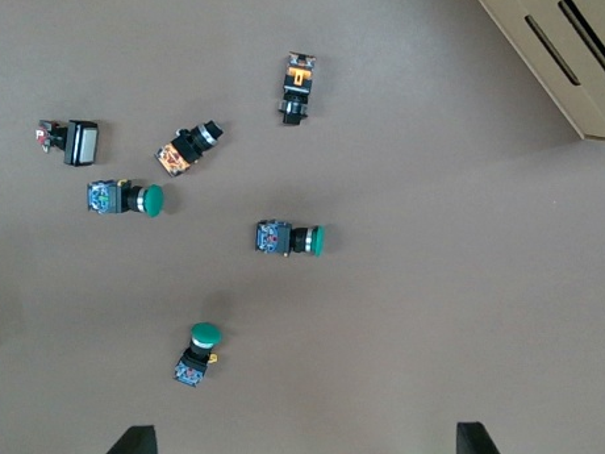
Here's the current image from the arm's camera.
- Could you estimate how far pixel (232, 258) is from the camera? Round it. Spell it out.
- Sixty-four centimetres
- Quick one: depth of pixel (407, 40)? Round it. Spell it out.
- Fifty-seven centimetres
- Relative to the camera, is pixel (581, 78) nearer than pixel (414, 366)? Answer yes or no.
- Yes
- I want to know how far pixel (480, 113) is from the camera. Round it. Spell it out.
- Fifty-nine centimetres
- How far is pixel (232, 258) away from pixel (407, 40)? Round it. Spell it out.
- Thirty-three centimetres
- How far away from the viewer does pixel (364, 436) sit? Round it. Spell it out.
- Sixty-nine centimetres
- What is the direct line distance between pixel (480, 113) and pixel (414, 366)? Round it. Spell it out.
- Thirty-three centimetres
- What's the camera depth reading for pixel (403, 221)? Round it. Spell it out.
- Sixty-two centimetres
